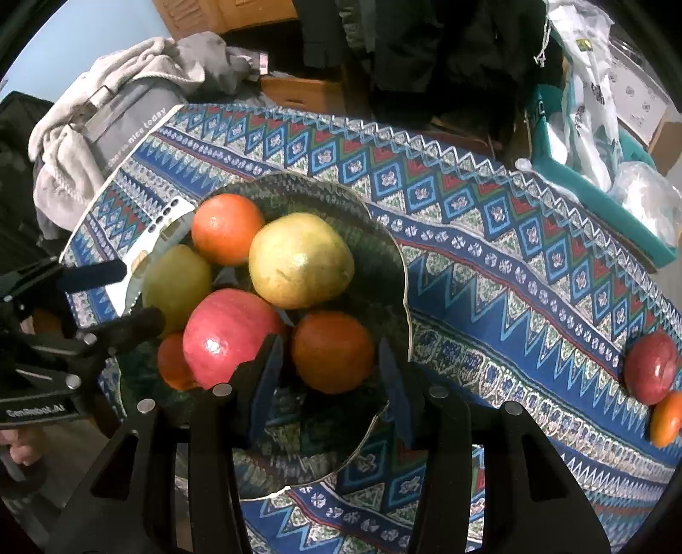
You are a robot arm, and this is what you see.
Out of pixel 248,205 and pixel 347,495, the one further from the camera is pixel 248,205.
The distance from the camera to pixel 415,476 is 123 mm.
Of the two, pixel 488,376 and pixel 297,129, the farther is pixel 297,129.
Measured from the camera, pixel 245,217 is 189 mm away.
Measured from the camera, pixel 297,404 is 167 mm away.
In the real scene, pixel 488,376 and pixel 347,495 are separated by 118 mm, point to point.
